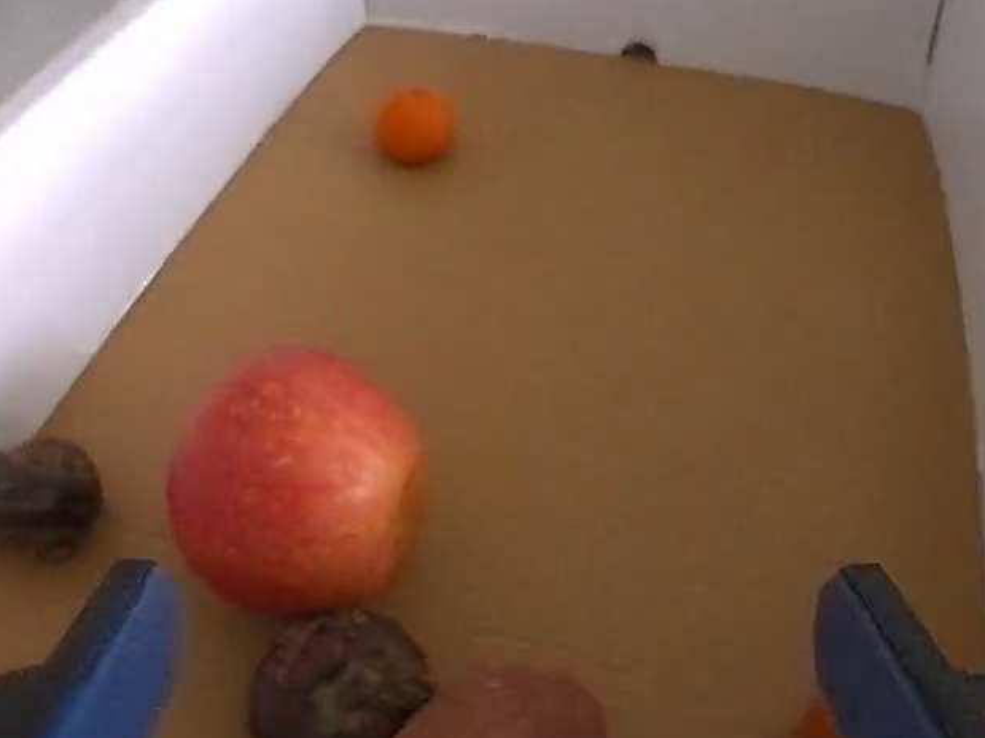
To reach the red apple from the image centre, should the gripper move towards or away from the image's right edge?
away from
Moving the dark fruit at <331, 691> away from the photo's centre by pulling: which side is the puller on, left or right?
left
To slip past the red apple without contact, should the gripper travel along the right or left part of the frame?
right
